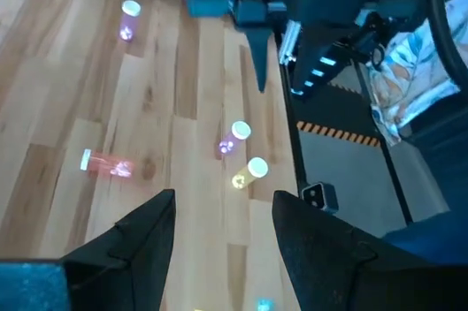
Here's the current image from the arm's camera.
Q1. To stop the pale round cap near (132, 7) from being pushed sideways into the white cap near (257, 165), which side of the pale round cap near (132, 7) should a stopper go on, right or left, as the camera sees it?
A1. right

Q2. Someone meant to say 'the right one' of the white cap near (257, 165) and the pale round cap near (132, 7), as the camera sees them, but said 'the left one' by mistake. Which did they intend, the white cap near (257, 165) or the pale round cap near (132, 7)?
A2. the white cap

